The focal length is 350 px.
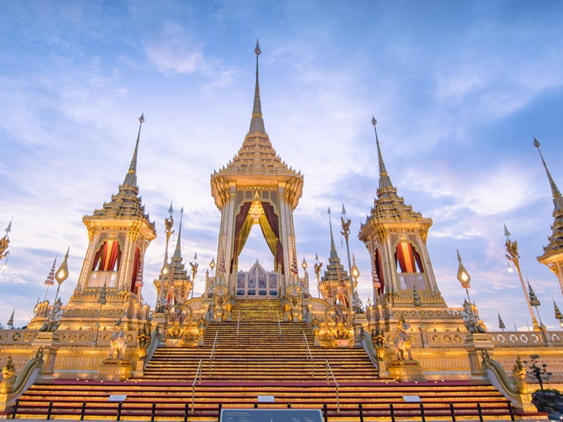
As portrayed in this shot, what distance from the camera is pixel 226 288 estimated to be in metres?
26.9

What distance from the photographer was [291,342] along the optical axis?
20331 millimetres

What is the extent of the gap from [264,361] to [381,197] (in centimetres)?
2081

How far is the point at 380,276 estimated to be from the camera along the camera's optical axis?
31407mm

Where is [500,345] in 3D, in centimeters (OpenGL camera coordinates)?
(1212, -741, -2132)

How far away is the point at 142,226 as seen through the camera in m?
30.5

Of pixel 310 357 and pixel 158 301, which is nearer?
pixel 310 357

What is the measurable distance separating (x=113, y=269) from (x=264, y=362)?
16.9 m

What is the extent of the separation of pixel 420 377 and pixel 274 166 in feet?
69.8

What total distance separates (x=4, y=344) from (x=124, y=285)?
928cm

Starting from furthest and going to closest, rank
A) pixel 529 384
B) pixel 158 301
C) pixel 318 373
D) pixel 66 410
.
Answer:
pixel 158 301 > pixel 529 384 > pixel 318 373 > pixel 66 410

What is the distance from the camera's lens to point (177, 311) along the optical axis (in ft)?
73.1

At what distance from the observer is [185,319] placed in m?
21.0

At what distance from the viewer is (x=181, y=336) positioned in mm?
19831

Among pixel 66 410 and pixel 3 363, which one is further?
pixel 3 363

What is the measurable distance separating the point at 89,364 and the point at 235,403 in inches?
355

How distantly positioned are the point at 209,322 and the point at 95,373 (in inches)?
317

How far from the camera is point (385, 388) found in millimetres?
14105

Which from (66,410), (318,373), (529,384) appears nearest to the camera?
(66,410)

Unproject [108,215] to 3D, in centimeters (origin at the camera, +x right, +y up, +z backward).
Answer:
(-1505, -40, -2940)

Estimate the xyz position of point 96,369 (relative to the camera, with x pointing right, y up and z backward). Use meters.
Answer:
(-8.99, -7.65, -16.99)

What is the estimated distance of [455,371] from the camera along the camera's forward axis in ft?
62.2
